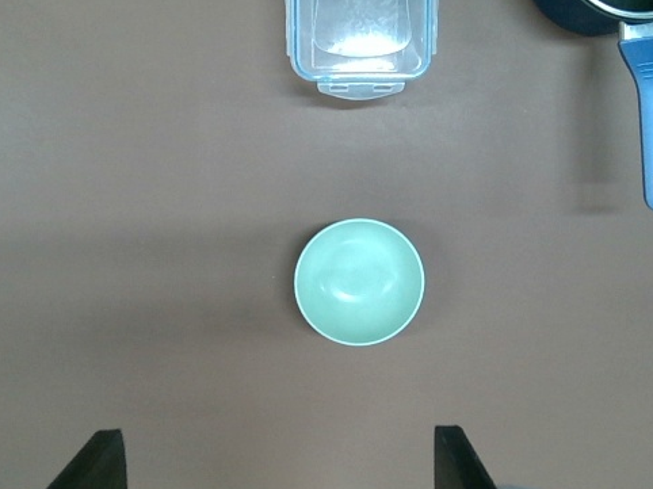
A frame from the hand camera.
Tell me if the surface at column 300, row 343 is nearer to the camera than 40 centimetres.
No.
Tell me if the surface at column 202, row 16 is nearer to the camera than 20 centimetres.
No.
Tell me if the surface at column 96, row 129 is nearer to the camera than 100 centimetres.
Yes.
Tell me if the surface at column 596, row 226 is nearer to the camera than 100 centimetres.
Yes.
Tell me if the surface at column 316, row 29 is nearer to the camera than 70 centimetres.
Yes.
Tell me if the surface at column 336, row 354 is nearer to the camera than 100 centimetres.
Yes.
